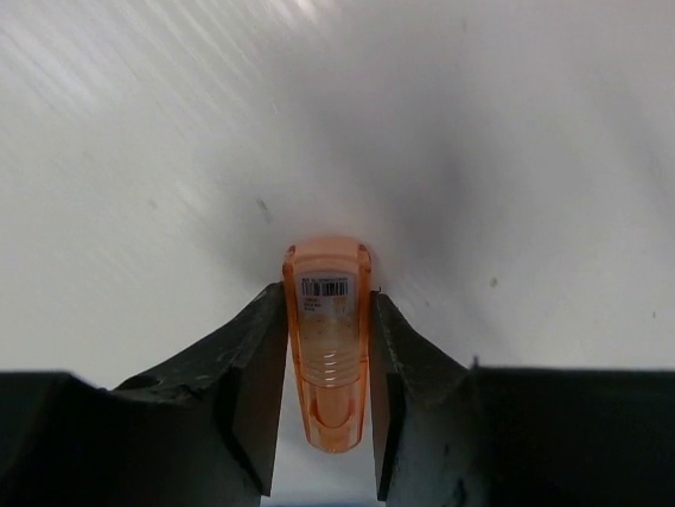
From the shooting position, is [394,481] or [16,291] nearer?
[394,481]

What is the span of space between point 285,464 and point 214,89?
14.4 centimetres

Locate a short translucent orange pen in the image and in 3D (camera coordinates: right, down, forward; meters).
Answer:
(326, 338), at (-0.003, 0.026, 0.142)

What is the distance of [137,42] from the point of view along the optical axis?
126mm

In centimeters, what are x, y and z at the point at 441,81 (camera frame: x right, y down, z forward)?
(2.9, -4.8, 12.8)

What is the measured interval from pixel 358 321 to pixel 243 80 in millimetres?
77

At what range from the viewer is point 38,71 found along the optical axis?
0.425ft

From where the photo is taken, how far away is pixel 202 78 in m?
0.129

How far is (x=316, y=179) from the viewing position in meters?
0.140

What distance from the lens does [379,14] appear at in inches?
4.81

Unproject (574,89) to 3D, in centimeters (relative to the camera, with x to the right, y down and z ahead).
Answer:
(6.7, -4.6, 12.8)

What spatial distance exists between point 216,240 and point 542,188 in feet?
0.337

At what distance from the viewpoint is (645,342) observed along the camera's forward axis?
162 millimetres

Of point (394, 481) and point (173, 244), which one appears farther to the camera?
point (173, 244)

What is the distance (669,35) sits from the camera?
0.401 ft

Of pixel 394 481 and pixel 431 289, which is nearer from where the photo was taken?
pixel 394 481

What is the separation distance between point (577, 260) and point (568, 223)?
0.045ft

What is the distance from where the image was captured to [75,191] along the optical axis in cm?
14.3
